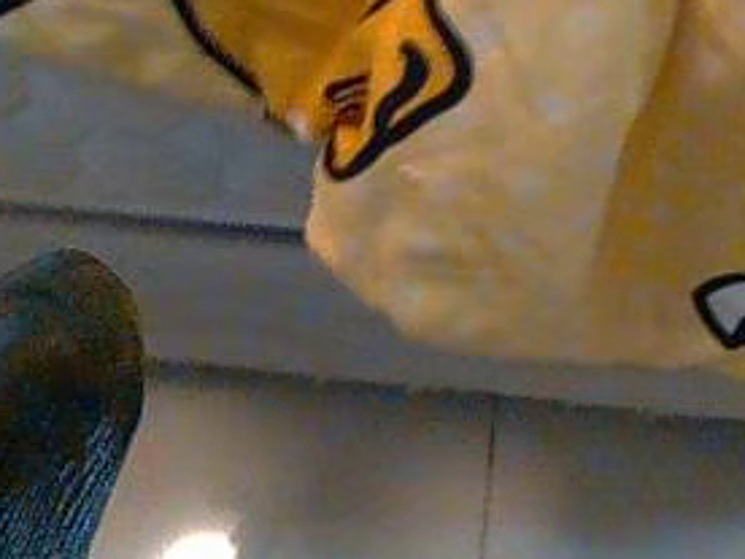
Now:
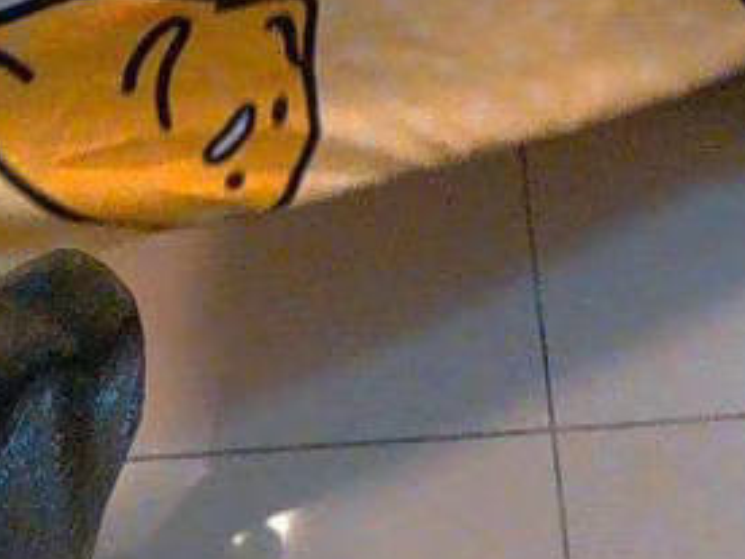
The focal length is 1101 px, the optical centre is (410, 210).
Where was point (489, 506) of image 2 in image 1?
out of view
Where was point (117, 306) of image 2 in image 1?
on the gripper
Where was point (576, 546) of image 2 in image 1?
out of view
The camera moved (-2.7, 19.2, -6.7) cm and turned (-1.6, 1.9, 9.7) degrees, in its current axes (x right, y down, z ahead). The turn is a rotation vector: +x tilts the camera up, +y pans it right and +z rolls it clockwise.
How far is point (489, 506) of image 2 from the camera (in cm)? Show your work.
Same point in image 1: out of view, so can't triangulate
Depth by eye ≈ 70.8 cm
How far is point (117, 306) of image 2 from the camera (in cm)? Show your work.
Same point in image 1: it moves with the camera, so can't triangulate
Depth by eye ≈ 9.4 cm
